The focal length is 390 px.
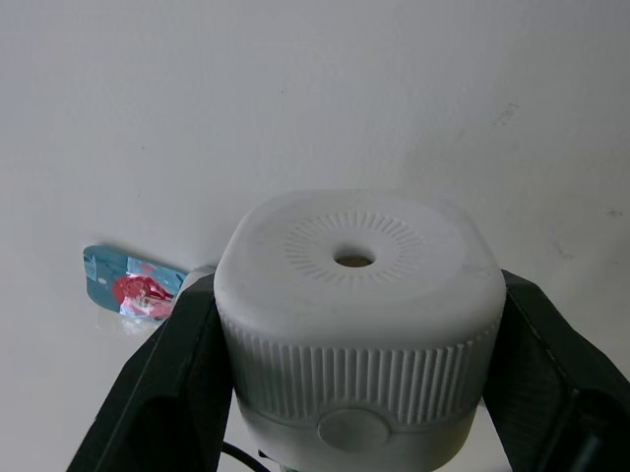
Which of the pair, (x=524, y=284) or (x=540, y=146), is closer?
(x=524, y=284)

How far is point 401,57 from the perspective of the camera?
6.24 inches

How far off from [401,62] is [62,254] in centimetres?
26.3

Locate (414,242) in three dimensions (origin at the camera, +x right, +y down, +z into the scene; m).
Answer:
(0.020, 0.001, 0.078)

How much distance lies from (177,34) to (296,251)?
139 mm

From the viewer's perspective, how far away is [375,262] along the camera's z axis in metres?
0.07

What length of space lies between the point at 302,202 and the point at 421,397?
0.05 m

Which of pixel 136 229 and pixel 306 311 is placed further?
pixel 136 229

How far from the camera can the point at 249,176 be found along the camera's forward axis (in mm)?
211

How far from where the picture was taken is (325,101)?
0.18 meters

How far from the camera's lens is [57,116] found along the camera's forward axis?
202mm

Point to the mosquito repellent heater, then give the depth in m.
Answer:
(355, 324), 0.061 m

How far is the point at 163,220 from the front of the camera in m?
0.24

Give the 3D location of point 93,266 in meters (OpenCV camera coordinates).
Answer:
(-0.159, 0.022, 0.273)

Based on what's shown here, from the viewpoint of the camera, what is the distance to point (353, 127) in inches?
7.19

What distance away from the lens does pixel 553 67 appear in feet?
0.50

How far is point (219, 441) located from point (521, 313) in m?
0.06
